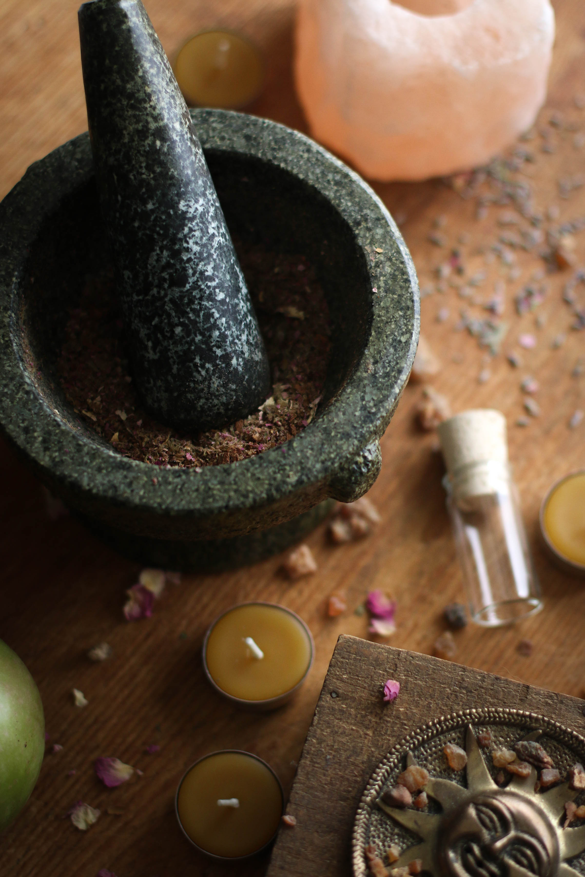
- Which sits further from the lens, the spot at pixel x=458, y=711 or the cork stopper?
- The cork stopper is the farther one.
- Please tell me the depth of the cork-topped glass vial at x=488, y=519 as seen from the camera.
- Roughly 400 millimeters.
- How far is the cork-topped glass vial at x=488, y=519 located from the cork stopper at x=475, y=452?
- It's about 25 millimeters.
- How far are the spot at pixel x=458, y=711 and the metal tea light cup at x=271, y=700 from each other?
- I'd say 64 millimeters.
- Less than 600 millimeters from the camera: is that where the metal tea light cup at x=271, y=700 is?
- yes
